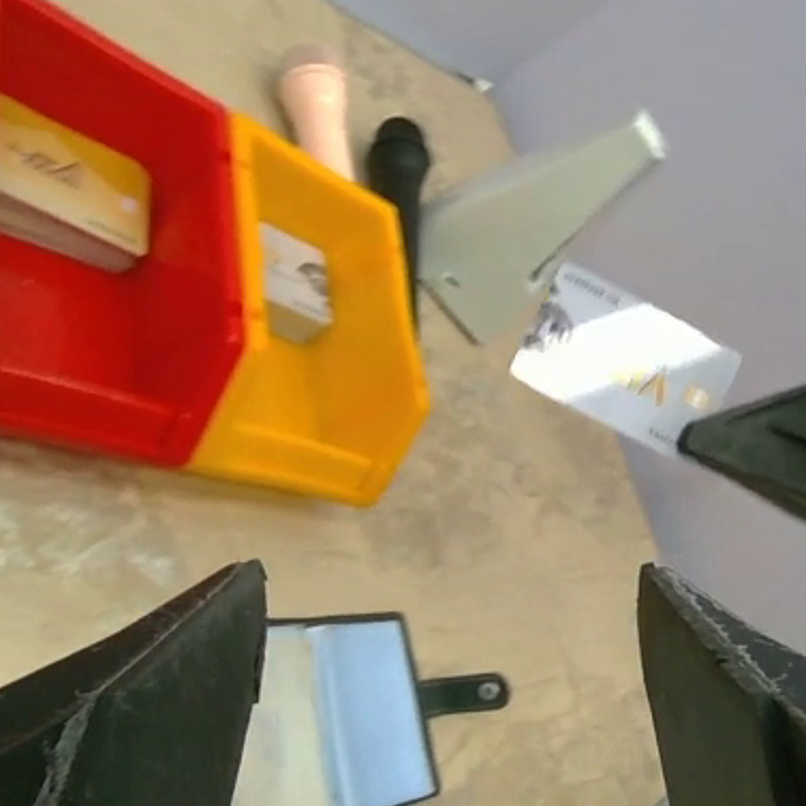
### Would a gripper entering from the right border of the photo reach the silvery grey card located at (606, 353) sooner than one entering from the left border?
Yes.

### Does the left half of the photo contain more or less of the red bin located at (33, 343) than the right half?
More.

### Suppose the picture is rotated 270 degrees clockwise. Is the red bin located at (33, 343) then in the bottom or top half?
Bottom.

